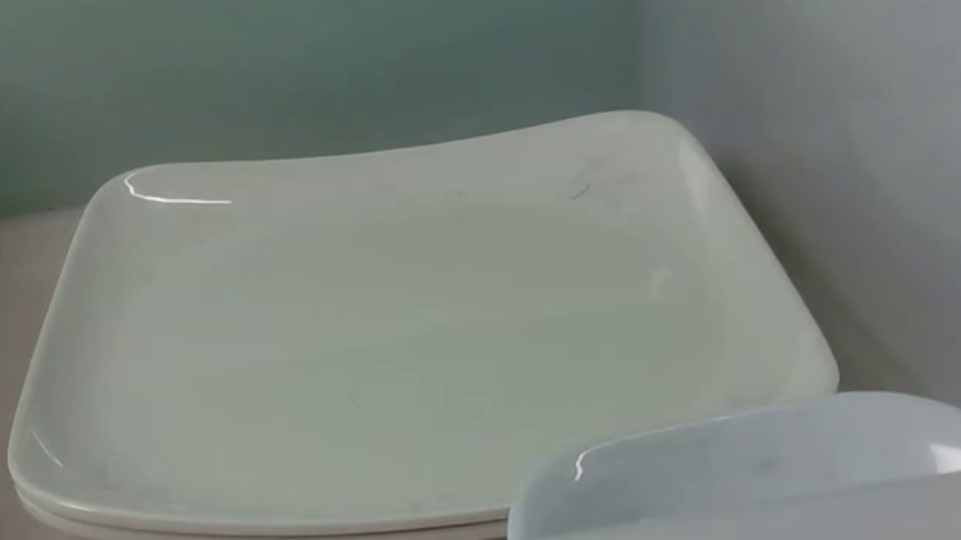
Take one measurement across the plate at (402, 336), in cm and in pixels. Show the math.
Physical span ≈ 24.5 cm
Edges: (25, 385), (800, 297)
Apparent span = sqrt((800 - 25)^2 + (385 - 297)^2) = 780 px
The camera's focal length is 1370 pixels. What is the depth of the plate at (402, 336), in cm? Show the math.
Distance from the camera = focal length * physical span / apparent span = 1370 * 24.5 / 780 = 43.0 cm
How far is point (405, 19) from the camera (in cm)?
57.5
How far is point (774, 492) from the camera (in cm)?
32.4
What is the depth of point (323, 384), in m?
0.441
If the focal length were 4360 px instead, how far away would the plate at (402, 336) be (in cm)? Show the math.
Distance from the camera = focal length * physical span / apparent span = 4360 * 24.5 / 780 = 136.9 cm
